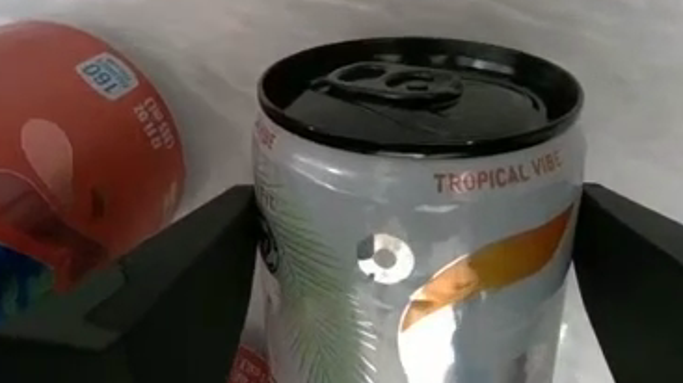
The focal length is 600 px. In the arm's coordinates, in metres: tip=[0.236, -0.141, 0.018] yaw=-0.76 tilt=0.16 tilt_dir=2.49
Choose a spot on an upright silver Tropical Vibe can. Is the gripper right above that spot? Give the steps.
Upright silver Tropical Vibe can: pixel (414, 250)
Going straight down, the gripper lands at: (405, 209)
Error right in the picture ≈ 0.002 m
Error up in the picture ≈ 0.008 m, after correcting for the viewing angle (in raw pixels, the point is below the landing spot)
Picture right, in the arm's axes = (cos(yaw), sin(yaw)) = (cos(-0.76), sin(-0.76)) = (0.725, -0.689)
Picture up, in the arm's axes = (-sin(yaw), cos(yaw)) = (0.689, 0.725)
Move = error right * picture right + error up * picture up = 0.002 * (0.725, -0.689) + 0.008 * (0.689, 0.725) = (0.007, 0.004) m
Target = tip + move = (0.236, -0.141) + (0.007, 0.004) = (0.243, -0.137) m
Length of the move = sqrt(0.007^2 + 0.004^2) = 0.008 m
Lined up (within 0.02 m)? 0.008 < 0.02, so yes
